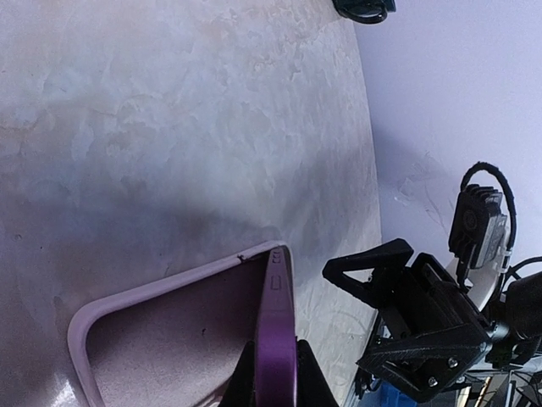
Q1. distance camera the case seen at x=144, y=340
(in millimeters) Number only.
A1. 103

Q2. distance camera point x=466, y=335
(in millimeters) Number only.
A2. 147

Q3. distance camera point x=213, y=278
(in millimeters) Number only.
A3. 143

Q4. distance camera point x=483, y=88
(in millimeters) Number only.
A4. 443

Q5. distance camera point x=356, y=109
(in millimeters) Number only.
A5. 422

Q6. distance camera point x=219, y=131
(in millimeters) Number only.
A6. 155

